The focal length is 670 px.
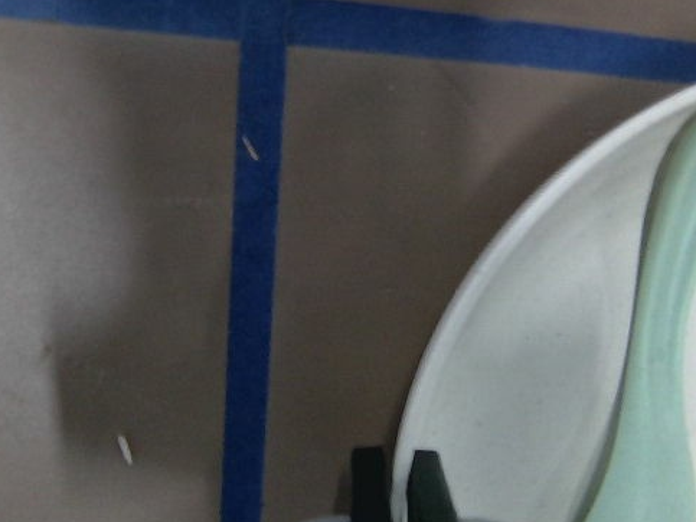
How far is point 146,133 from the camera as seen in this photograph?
0.149 metres

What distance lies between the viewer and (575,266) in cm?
17.8

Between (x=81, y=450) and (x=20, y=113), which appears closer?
(x=20, y=113)

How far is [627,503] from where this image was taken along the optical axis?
197 millimetres

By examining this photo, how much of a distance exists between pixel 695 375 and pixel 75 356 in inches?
6.69

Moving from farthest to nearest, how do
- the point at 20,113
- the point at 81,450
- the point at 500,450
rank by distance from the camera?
1. the point at 500,450
2. the point at 81,450
3. the point at 20,113

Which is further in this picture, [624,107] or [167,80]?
[624,107]

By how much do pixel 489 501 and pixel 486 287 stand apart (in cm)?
6.3

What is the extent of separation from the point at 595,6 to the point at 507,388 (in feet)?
0.333

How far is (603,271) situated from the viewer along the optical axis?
0.592 ft

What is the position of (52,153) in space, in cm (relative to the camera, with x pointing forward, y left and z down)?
(14.5, 6.4, -2.3)

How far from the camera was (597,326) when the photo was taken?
0.185m

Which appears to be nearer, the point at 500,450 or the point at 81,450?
the point at 81,450

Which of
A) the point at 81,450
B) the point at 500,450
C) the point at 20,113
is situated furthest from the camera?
the point at 500,450

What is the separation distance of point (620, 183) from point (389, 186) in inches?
2.35

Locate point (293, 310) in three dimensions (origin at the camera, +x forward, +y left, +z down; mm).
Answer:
(169, 14, 13)

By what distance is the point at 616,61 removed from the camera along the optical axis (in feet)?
0.582

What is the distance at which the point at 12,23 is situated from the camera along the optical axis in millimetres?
137

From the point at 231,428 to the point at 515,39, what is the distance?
12.1cm

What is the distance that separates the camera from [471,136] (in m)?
0.171

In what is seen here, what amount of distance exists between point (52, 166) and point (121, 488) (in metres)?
0.081

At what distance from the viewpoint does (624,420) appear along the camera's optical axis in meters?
0.193

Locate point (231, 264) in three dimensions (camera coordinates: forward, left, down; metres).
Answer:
(0.162, 0.028, 0.001)
